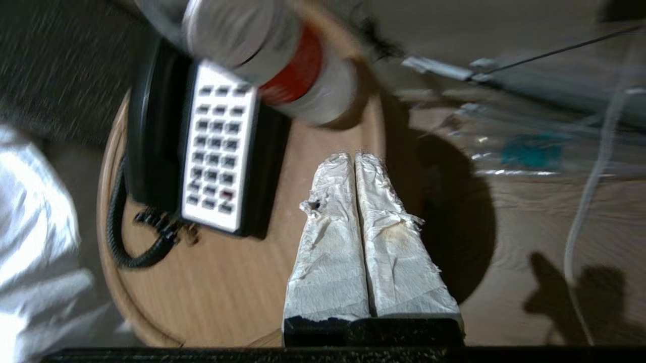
Operator: Is the gap between the camera and the keypad at (216,152) smaller than 70 cm?
Robot: yes
Operator: Along the viewing direction, how far away is the spot at (561,290)? Answer in a sentence.
Robot: Its depth is about 67 cm.
Operator: how far away is the round table at (241,282) from the spot at (561,290)
Tell me briefly.
Robot: Straight line: 69 cm.
Operator: Guess how far the spot at (624,157) is from the lens. Tell me briefly.
Robot: About 57 cm from the camera.
Operator: What's the distance to the round table at (241,282) from the camera position? Answer in a sentence.
Robot: It's roughly 32 cm from the lens.
Operator: Which is the more distant of the spot at (69,108) and the spot at (512,229)? Answer in a sentence.
Robot: It's the spot at (512,229).
Operator: Compare the depth of the spot at (485,114) and the spot at (570,108); which is closer to the camera? Answer in a sentence.
Robot: It's the spot at (570,108).
